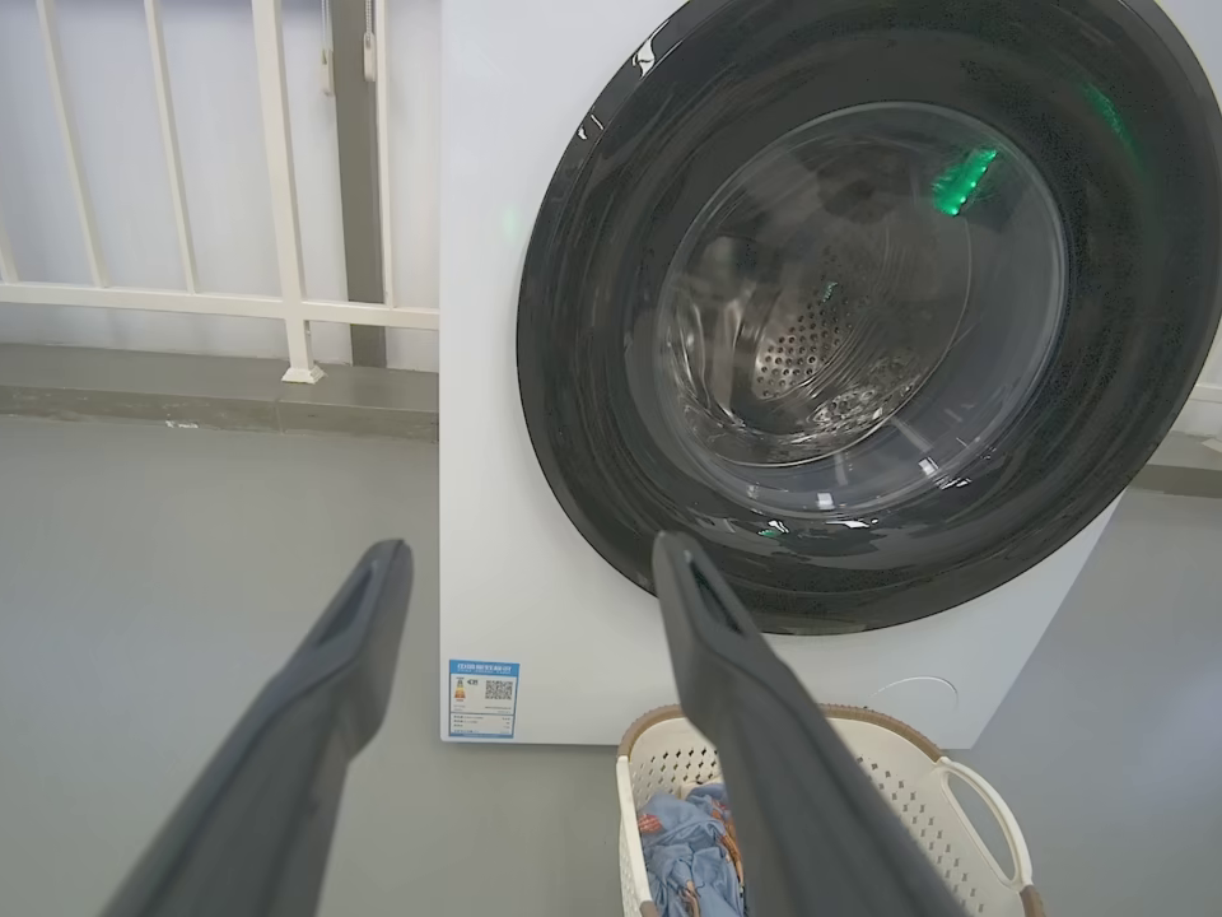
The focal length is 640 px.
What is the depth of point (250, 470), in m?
1.022
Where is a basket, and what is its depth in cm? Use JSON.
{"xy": [668, 755], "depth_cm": 53.0}
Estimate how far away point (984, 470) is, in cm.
46.5
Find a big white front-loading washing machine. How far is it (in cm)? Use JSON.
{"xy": [843, 224], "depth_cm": 43.4}
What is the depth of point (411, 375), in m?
1.054
